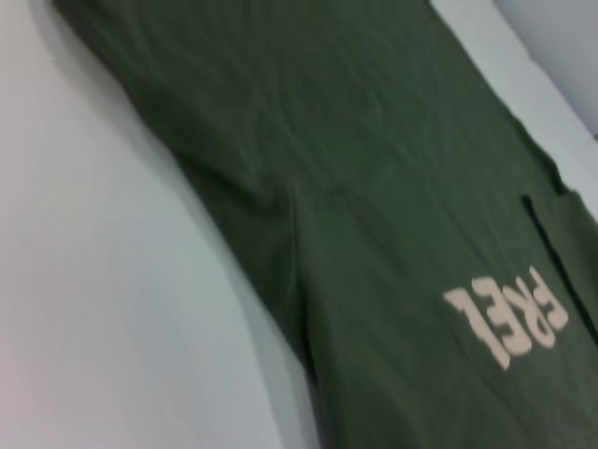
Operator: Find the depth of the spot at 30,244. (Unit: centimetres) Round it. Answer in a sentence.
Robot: The depth of the spot at 30,244 is 20 centimetres.
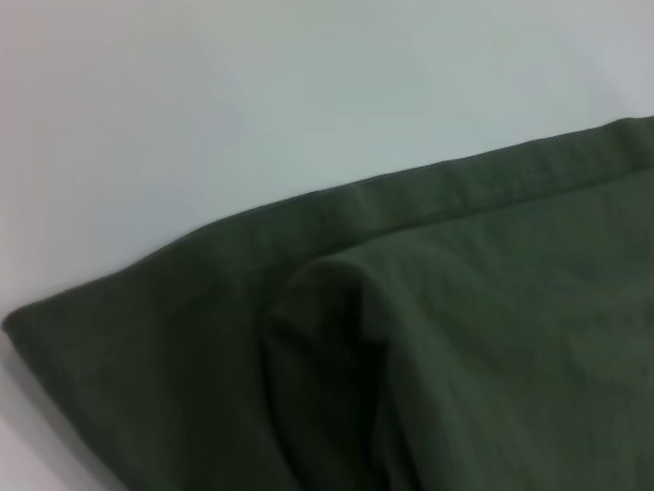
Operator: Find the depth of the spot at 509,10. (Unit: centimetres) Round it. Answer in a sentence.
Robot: The depth of the spot at 509,10 is 43 centimetres.
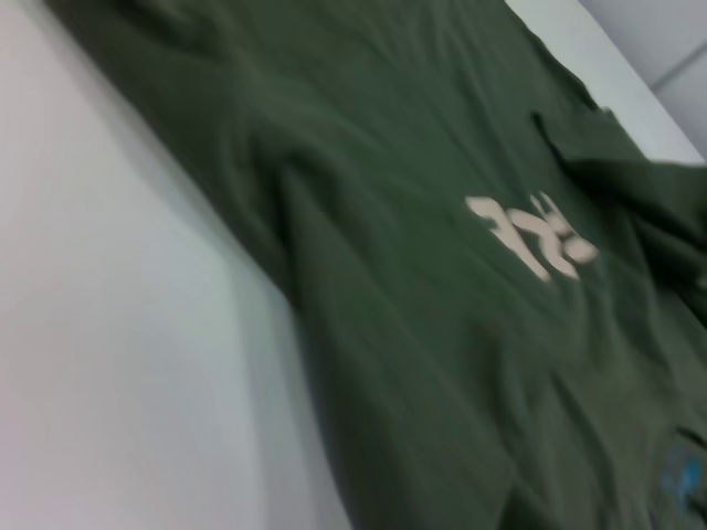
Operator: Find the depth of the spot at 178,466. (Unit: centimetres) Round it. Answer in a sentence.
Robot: The depth of the spot at 178,466 is 17 centimetres.
